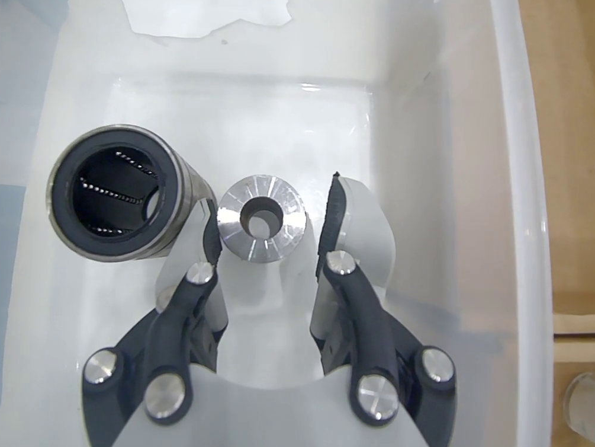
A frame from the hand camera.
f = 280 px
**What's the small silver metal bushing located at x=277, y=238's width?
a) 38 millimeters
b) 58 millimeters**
a

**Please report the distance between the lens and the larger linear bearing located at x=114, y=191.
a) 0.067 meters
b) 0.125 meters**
b

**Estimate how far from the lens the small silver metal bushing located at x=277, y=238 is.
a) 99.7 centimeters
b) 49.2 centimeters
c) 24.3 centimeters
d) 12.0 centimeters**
d

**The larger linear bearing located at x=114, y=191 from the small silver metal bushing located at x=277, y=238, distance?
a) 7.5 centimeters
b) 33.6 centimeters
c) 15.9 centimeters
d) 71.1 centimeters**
a

